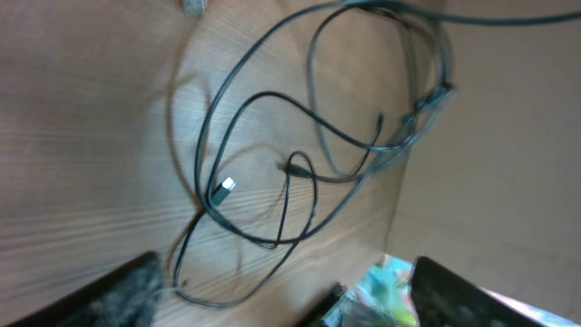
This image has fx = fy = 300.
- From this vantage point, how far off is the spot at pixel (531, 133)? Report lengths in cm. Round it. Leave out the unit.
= 70
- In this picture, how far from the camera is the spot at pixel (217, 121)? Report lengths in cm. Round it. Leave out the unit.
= 22
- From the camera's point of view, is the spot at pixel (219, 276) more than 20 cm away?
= yes
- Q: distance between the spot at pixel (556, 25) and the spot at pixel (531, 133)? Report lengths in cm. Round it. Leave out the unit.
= 25
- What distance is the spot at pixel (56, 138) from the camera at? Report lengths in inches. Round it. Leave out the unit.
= 5
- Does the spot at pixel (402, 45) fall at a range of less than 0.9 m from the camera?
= yes
